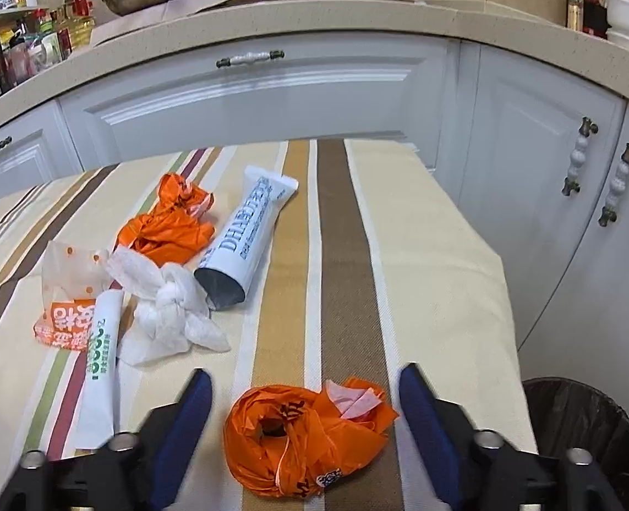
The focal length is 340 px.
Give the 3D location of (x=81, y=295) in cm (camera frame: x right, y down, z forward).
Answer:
(-14.1, 2.1, 16.8)

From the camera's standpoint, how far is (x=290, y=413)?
0.322 ft

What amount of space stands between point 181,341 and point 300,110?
0.553 meters

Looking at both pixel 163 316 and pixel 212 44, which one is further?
pixel 212 44

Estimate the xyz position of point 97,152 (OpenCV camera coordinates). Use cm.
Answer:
(-43.7, -22.3, 56.3)

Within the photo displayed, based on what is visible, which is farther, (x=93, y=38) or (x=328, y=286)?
(x=93, y=38)

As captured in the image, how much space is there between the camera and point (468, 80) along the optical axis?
0.565 meters

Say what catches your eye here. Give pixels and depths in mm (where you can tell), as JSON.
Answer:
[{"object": "white knotted tissue", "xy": [173, 315], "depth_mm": 146}, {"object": "large white tube", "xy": [245, 243], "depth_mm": 177}, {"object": "crumpled orange bag", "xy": [300, 441], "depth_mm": 94}, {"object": "orange snack wrapper", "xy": [66, 320], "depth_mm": 162}, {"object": "black-lined trash bin", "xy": [594, 417]}, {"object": "small white tube", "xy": [100, 359], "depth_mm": 136}]

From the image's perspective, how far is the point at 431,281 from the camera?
185mm

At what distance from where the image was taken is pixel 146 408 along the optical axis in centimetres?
13.1

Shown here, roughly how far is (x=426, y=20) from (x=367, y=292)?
0.589 m

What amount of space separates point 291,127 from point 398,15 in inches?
12.03

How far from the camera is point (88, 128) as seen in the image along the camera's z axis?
0.528 meters

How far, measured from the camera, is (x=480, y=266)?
195mm

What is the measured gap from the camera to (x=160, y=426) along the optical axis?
77 mm

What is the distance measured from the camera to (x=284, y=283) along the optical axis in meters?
0.190

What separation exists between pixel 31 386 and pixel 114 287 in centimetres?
8.8
